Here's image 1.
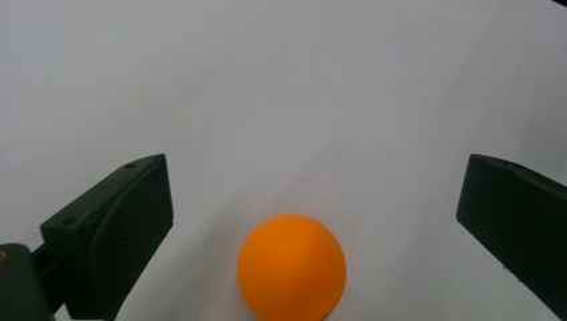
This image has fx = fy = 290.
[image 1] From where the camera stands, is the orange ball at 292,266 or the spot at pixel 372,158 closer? The orange ball at 292,266
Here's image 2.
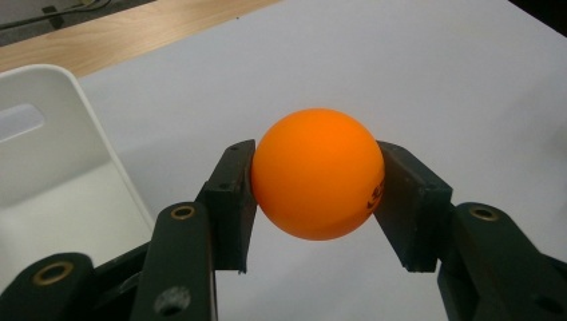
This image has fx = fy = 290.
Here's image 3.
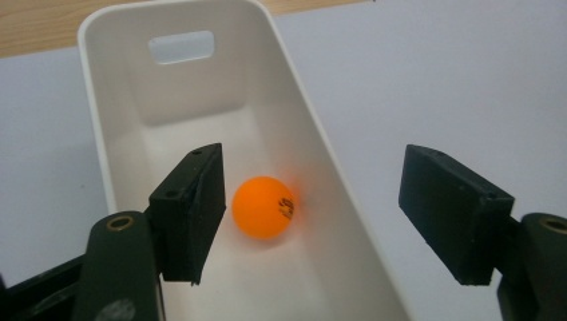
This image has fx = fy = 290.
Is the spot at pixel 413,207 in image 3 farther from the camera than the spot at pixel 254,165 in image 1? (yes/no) No
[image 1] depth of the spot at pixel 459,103 7.7 inches
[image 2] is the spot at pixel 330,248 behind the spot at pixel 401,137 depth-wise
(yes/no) No
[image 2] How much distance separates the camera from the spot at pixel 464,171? 11.4 inches
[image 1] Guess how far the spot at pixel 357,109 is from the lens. 7.1 inches
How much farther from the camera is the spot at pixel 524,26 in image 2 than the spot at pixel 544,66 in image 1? 7.6 inches
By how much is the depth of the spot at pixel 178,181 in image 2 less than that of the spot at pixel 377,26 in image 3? 3.1 inches
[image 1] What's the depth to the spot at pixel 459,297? 5.2 inches
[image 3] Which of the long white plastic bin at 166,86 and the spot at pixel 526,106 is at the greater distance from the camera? The spot at pixel 526,106
